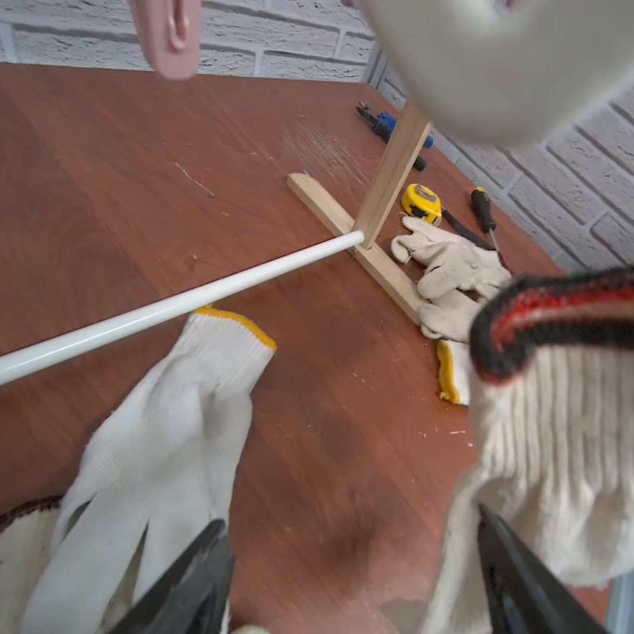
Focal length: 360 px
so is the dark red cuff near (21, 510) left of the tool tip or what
yes
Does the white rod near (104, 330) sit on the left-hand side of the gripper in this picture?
yes
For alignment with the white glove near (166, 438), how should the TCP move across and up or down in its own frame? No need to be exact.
left 11 centimeters, down 5 centimeters
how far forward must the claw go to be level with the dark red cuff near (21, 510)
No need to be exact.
approx. 5 centimeters
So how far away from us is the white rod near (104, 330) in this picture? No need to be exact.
approx. 22 centimeters
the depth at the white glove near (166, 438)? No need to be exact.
approx. 20 centimeters
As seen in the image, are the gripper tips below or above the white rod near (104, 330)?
below
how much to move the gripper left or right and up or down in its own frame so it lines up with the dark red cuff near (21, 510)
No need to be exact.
left 16 centimeters, down 6 centimeters
